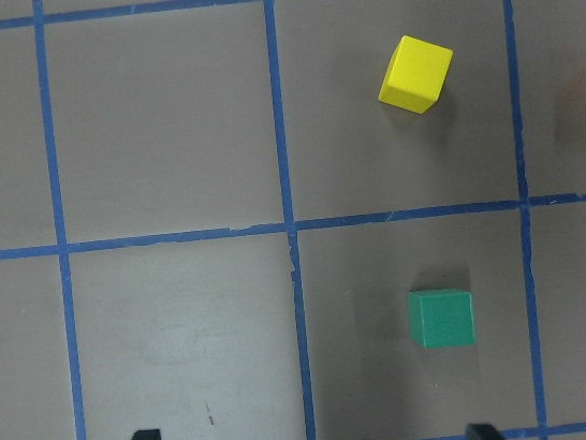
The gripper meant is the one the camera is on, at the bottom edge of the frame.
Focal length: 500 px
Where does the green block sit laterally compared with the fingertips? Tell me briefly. It's 5.7 inches right.
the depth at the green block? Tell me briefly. I'd estimate 18.3 inches.
